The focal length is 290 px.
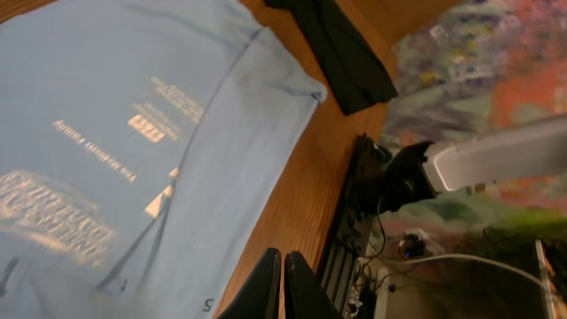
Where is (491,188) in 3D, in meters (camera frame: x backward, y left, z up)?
(-1.112, -0.806, -0.109)

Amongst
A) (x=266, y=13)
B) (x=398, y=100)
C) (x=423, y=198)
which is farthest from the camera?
(x=398, y=100)

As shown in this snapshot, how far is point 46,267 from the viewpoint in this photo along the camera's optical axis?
0.263 meters

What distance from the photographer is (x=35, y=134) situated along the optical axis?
11.39 inches

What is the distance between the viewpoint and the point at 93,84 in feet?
1.103

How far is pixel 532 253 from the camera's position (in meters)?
1.140

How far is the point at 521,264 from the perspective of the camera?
1.187m

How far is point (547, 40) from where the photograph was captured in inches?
27.64

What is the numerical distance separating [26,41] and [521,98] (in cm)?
109.1

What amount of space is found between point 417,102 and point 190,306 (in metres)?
0.915

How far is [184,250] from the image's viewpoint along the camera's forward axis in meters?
0.338

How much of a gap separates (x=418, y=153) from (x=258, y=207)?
9.33 inches

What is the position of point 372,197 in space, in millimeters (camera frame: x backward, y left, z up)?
(-450, -138, -58)

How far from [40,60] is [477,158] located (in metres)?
0.509

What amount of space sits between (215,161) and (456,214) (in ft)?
4.210

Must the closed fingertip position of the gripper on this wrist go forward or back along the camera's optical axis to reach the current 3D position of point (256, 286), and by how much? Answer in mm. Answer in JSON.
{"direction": "back", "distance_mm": 28}

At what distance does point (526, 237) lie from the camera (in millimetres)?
1206

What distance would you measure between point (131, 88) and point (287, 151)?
243mm

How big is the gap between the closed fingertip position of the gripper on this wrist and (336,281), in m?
0.382

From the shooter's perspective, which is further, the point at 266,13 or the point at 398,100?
the point at 398,100

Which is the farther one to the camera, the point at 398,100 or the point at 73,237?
the point at 398,100

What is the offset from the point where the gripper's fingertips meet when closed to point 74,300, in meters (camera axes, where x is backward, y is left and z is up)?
(-0.172, 0.196, -0.098)

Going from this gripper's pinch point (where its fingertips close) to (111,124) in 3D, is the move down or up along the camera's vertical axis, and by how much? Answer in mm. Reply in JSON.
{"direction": "up", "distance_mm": 76}

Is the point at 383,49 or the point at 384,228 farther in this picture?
the point at 384,228

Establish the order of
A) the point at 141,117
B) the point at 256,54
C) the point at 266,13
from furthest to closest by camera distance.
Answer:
the point at 266,13, the point at 256,54, the point at 141,117

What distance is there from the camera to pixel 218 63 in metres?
0.454

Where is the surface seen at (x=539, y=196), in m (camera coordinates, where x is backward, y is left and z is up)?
(-1.044, -0.937, -0.132)
